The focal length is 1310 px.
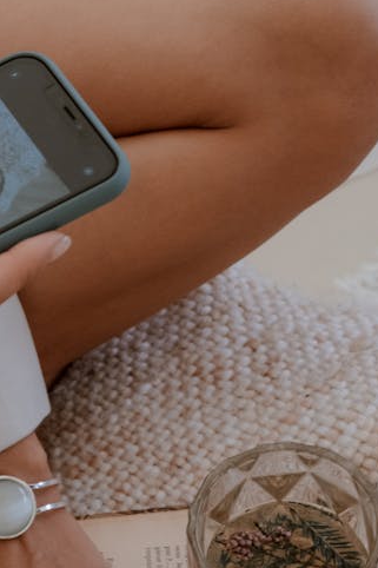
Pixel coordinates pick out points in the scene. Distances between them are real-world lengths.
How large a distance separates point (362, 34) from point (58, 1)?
0.19 m

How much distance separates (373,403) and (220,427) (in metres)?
0.09

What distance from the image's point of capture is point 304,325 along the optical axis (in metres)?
0.83

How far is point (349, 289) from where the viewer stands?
1.32 metres

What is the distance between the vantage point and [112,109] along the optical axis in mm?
846

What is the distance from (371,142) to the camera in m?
0.89

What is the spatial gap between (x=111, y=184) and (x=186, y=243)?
18 centimetres

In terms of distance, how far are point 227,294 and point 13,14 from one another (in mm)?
224

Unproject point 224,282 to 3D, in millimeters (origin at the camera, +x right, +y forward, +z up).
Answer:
(23, 874, 1)

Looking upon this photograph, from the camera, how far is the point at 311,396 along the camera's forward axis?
79 cm

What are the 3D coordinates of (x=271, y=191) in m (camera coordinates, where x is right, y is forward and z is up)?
(0.05, 0.86, 0.06)

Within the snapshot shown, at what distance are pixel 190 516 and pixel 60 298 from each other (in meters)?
0.20

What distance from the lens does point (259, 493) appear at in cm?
69

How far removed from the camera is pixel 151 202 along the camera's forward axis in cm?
81

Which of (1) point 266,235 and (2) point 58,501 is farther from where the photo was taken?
(1) point 266,235

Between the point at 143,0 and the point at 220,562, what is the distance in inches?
14.9

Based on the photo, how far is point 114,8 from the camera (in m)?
0.85

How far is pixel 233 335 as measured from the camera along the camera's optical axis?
83 centimetres

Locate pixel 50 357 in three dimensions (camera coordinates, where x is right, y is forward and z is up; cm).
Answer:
(-9, 83, -5)
